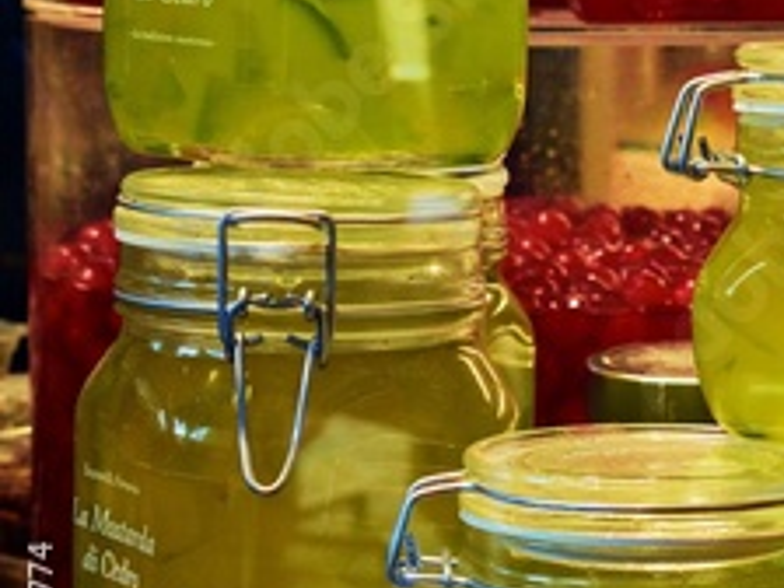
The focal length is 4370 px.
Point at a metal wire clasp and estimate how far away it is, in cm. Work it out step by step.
Pixel: (274, 302)
Opposite edges: (267, 491), (281, 215)
Span in pixels = √((281 - 267)² + (491 - 215)²) = 276 px
Real span ≈ 6.8 cm
Distance from the camera = focal length · real span / span in pixels = 4370 · 6.8 / 276 = 107.7 cm
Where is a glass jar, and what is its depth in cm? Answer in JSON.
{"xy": [271, 477], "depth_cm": 107.9}
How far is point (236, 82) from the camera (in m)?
1.13
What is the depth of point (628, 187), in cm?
139.4
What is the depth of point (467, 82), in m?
1.16
